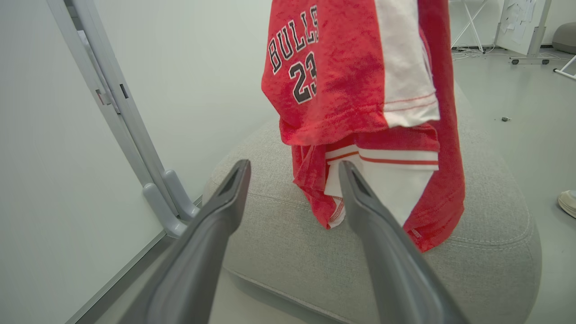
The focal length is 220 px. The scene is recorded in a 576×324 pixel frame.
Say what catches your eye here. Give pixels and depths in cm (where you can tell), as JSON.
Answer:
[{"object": "shoe", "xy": [568, 203]}, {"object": "hanging clothing", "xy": [332, 76], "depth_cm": 13.4}, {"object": "seat", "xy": [279, 239], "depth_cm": 34.7}]

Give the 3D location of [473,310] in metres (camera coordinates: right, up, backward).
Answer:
(0.225, -0.188, -0.254)

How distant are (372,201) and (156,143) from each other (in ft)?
2.23

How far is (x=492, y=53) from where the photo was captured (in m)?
3.06

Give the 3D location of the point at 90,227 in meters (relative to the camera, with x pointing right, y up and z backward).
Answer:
(-0.451, -0.163, -0.484)

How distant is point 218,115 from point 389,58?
2.601 feet

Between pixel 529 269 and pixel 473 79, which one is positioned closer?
pixel 529 269

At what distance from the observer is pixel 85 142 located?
46.7cm

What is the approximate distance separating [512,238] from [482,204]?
1.84 inches

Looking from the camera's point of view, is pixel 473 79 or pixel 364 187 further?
pixel 473 79

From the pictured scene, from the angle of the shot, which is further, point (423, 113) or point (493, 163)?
point (493, 163)

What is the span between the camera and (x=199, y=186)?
2.561ft

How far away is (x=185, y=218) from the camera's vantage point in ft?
2.31

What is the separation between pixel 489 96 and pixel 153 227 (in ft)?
8.53

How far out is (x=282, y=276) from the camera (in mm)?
384

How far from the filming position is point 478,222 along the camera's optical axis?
25.8 centimetres

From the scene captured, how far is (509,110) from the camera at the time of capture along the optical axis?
161.4 cm

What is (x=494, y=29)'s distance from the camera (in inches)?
111.23
